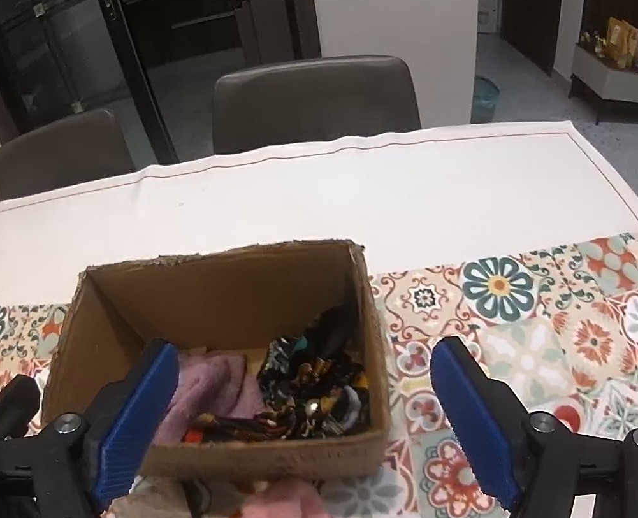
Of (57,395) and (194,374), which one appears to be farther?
(194,374)

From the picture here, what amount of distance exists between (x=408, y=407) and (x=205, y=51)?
11.571 feet

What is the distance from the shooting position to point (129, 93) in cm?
146.0

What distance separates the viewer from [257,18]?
4.464 feet

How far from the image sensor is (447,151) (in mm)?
605

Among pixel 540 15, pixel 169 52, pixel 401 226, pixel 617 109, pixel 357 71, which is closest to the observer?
pixel 401 226

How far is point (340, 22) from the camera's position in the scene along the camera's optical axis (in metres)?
1.199

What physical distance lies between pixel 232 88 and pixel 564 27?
2610 millimetres

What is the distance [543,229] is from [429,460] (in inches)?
13.46

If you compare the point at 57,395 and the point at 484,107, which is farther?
the point at 484,107

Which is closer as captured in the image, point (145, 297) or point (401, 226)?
point (145, 297)

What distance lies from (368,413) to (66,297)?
1.467 ft

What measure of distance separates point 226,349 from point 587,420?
385mm

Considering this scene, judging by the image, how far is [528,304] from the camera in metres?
0.405

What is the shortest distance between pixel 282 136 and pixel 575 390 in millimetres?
605

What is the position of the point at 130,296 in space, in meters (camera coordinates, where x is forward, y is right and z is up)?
(0.326, -0.170, -0.036)

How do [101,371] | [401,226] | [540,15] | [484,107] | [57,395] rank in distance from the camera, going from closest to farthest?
[57,395]
[101,371]
[401,226]
[484,107]
[540,15]

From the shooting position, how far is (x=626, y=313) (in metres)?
0.369

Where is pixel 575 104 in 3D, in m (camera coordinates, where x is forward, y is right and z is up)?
(2.080, 1.744, 1.005)

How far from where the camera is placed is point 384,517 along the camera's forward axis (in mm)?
285

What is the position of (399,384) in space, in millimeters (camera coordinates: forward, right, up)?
(368, 80, -124)

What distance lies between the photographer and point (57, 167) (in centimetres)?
67.6

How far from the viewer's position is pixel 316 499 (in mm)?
287
